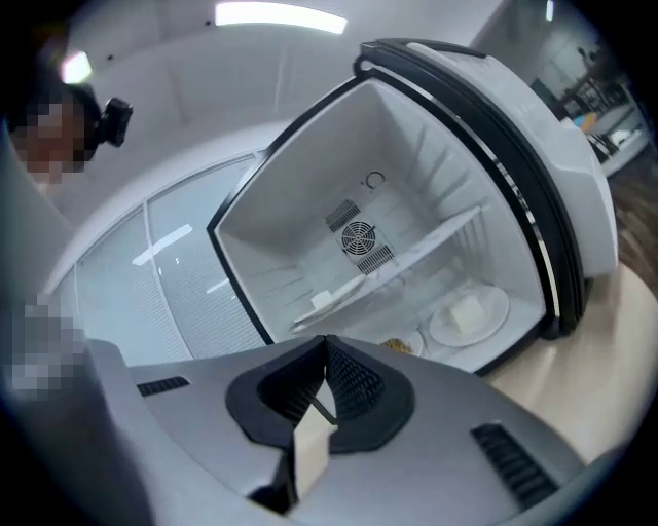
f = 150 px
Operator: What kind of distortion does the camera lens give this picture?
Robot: Wide-angle fisheye distortion
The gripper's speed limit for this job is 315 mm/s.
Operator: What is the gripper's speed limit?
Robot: 315 mm/s
Operator: How far off is the spot at pixel (371, 331) from whoever took this picture?
Robot: 38.5cm.
Operator: Work out how far the white block located at (468, 313) is from the camera's viewpoint.
Robot: 19.3cm.
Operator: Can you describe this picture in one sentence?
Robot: A gripper holds a pale, flat-sided piece in front of an open white mini fridge with a shelf and plates inside, while a person with a blurred face stands at the left.
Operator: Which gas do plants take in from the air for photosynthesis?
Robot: Carbon dioxide
